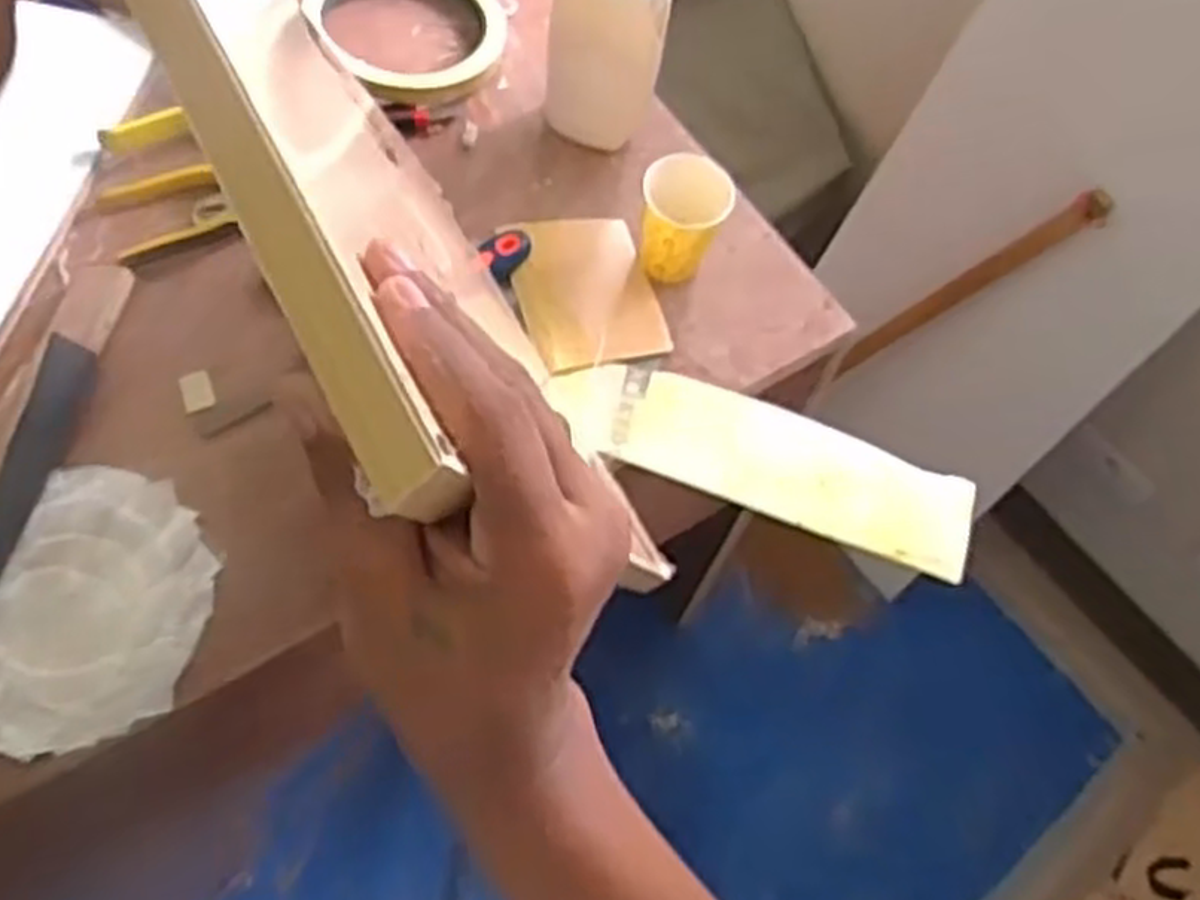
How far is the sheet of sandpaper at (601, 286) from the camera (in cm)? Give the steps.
Endpoints: (513, 294), (657, 294)
True size ≈ 11.8 cm
Size in pixels = 657 - 513 = 144 px
Focal length ≈ 1130 px
Distance from the camera = focal length · true size / size in pixels = 1130 · 11.8 / 144 = 92.6 cm
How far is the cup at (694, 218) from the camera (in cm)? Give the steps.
Endpoints: (685, 150), (684, 284)
True size ≈ 10.8 cm
Size in pixels = √((685 - 684)² + (284 - 150)²) = 134 px
Distance from the camera = focal length · true size / size in pixels = 1130 · 10.8 / 134 = 91.1 cm
